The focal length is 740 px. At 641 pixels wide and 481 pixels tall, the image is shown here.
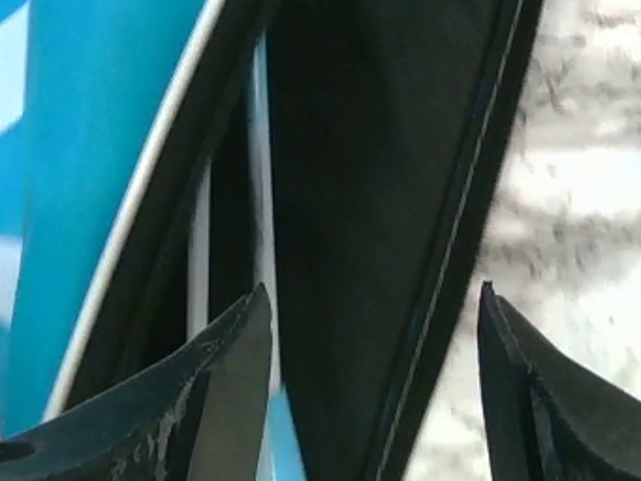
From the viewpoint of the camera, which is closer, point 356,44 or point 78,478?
point 78,478

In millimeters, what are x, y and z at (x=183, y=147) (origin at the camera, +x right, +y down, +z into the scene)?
(-27, -19, 152)

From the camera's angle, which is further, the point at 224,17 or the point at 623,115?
the point at 623,115

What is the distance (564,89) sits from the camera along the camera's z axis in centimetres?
24.0

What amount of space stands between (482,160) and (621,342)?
0.083 metres

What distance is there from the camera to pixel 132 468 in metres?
0.077

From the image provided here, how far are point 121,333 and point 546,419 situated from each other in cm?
10.1

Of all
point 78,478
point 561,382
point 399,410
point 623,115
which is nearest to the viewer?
point 78,478

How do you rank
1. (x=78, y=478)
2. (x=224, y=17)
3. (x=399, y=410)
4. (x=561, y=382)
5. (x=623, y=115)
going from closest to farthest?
1. (x=78, y=478)
2. (x=561, y=382)
3. (x=224, y=17)
4. (x=623, y=115)
5. (x=399, y=410)

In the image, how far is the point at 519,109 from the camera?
24.5cm

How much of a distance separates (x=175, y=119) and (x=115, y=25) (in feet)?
0.072

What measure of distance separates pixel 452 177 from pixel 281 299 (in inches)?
3.04

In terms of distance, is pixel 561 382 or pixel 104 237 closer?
pixel 561 382

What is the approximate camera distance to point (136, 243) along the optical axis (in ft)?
0.506

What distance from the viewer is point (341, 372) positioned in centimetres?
27.9

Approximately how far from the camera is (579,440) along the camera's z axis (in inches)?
2.99

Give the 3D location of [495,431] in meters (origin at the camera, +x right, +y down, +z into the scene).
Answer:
(0.030, 0.033, 0.125)

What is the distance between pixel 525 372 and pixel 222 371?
0.143 ft

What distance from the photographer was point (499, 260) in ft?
0.848

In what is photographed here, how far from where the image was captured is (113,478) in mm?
72

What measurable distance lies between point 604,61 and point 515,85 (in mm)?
30

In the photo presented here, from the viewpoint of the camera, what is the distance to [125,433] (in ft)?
0.280

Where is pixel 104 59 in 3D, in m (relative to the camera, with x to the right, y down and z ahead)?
(-0.042, -0.036, 0.149)
